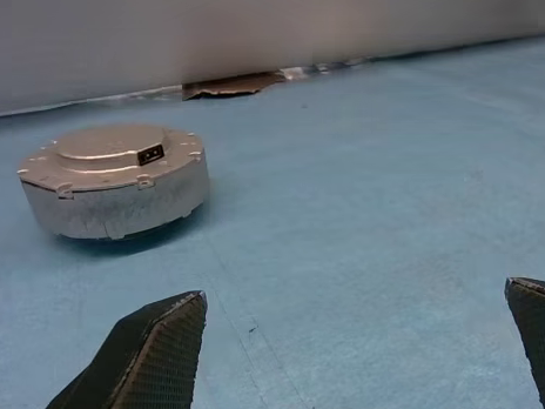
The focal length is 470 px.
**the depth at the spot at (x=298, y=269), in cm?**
That's 23.5 centimetres.

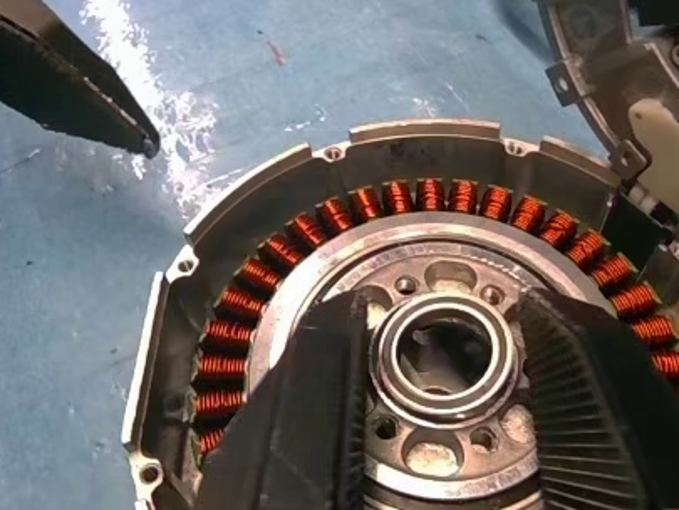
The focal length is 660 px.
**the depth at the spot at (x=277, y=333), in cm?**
That's 11.0 centimetres.

